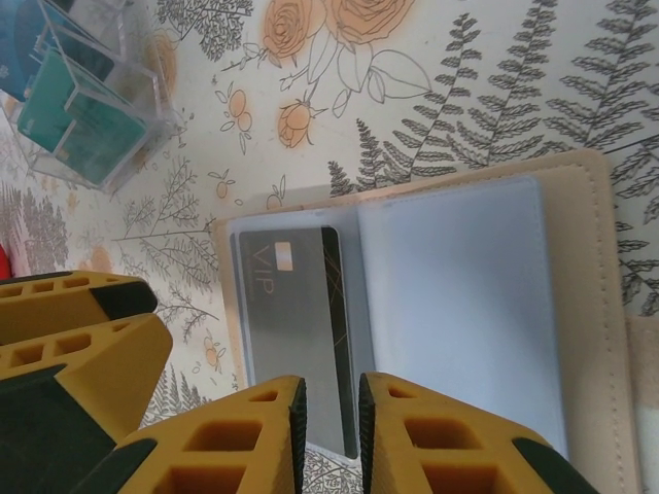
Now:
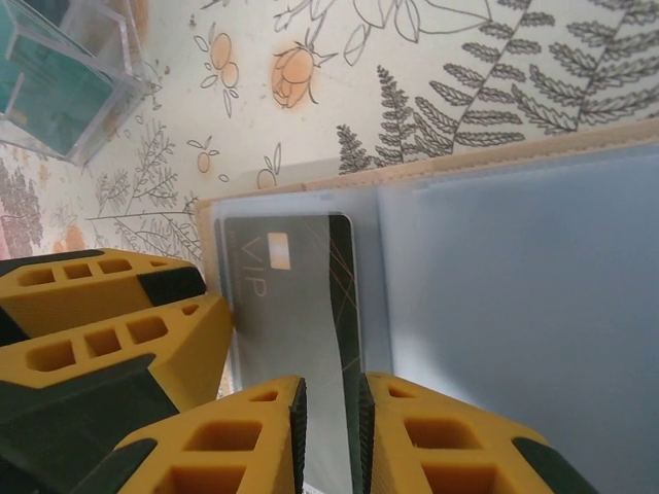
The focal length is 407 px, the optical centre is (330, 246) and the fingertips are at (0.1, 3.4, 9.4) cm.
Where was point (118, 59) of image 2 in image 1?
[150, 106]
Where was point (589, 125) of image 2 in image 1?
[495, 162]
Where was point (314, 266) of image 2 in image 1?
[312, 267]
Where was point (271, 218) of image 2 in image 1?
[277, 231]
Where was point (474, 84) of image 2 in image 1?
[422, 133]
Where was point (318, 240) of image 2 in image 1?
[314, 247]
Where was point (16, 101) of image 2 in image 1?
[65, 142]
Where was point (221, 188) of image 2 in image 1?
[236, 210]
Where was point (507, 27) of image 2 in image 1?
[441, 96]
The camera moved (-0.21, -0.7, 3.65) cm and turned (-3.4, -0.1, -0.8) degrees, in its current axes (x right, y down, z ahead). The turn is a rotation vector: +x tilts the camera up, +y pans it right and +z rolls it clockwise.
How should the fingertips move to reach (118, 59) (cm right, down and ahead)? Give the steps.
Match in image 1: (150, 106)
Lens distortion: small
Without the rotation = (150, 106) rotated by (3.4, 0.1, 0.8) degrees = (149, 76)
Disparity in x = 149 − 118 = 31 px
Pixels from centre = 149 − 330 = -181 px
Depth = (focal length × move right − pixels from centre × move ahead) / disparity = (407 × (-0.21) − (-181) × 3.65) / 31 = (-85.47 − (-660.65)) / 31 = 575.18 / 31 = 18.6 cm
Right of the camera ≈ -9.8 cm
Down from the camera ≈ -8.7 cm
From the fingertips = (right, down, depth) − fingertips = (-9.8, -8.7, 18.6) − (0.1, 3.4, 9.4) = (-9.9, -12.1, 9.2) cm
Between the fingers? no
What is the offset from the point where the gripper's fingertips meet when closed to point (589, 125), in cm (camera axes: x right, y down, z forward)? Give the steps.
Match in image 1: (495, 162)
Lens distortion: small
Without the rotation = (495, 162) rotated by (3.4, 0.1, 0.8) degrees = (499, 139)
Disparity in x = 499 − 589 = -90 px
Pixels from centre = 499 − 330 = 169 px
Depth = (focal length × move right − pixels from centre × move ahead) / disparity = (407 × (-0.21) − 169 × 3.65) / (-90) = (-85.47 − 616.85) / (-90) = -702.32 / (-90) = 7.8 cm
Right of the camera = (x − centre x) × depth / focal length = (589 − 330) × 7.8 / 407 = 5.0 cm
Down from the camera = (y − centre y) × depth / focal length = (125 − 246) × 7.8 / 407 = -2.3 cm
From the fingertips = (right, down, depth) − fingertips = (5.0, -2.3, 7.8) − (0.1, 3.4, 9.4) = (4.9, -5.7, -1.6) cm
Between the fingers? no
